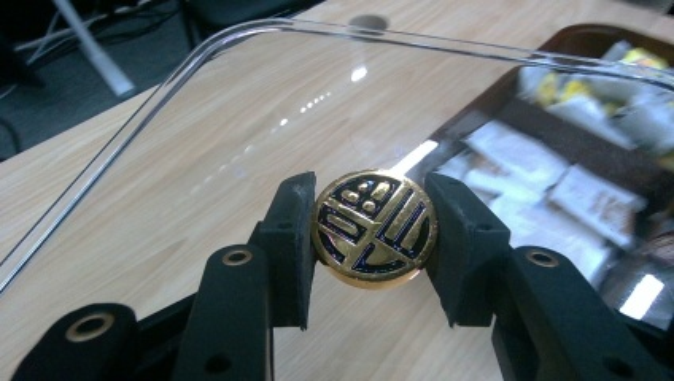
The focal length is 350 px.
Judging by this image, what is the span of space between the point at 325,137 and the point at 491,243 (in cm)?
25.4

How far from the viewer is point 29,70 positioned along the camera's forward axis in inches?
46.66

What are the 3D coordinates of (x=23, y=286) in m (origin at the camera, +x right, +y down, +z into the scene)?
(-0.223, 0.068, 0.243)

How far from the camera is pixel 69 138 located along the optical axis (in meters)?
0.334

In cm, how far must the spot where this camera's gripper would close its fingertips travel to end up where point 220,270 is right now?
5.8

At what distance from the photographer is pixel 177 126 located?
0.334 metres

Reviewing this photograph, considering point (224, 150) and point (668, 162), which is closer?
point (668, 162)

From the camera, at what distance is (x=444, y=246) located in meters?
0.084

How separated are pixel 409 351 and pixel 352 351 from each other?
0.112 ft

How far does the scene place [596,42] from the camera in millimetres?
296

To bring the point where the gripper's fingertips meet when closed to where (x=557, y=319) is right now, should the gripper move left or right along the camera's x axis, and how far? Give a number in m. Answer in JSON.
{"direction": "right", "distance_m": 0.025}

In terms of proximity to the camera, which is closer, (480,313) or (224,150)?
(480,313)

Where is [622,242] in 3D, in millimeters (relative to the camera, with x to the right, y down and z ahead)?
(164, 29, 196)

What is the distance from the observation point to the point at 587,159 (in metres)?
0.242

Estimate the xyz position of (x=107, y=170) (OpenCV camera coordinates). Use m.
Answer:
(-0.204, -0.018, 0.304)

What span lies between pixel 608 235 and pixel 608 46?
7.61 inches

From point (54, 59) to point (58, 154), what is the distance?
1.661 metres

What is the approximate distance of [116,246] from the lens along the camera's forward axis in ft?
0.847

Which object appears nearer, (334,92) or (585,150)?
(585,150)

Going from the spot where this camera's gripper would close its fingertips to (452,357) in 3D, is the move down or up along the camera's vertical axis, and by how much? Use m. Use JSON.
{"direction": "down", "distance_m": 0.091}

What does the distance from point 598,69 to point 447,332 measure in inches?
9.53

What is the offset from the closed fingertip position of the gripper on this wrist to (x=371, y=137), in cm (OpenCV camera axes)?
(2.1, -5.6, 19.8)

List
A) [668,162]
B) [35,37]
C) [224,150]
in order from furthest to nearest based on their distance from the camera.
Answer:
[35,37] → [224,150] → [668,162]

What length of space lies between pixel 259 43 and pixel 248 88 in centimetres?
8.4

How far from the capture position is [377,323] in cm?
21.7

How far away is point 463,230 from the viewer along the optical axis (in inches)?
2.93

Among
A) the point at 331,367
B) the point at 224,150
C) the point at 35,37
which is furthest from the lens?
the point at 35,37
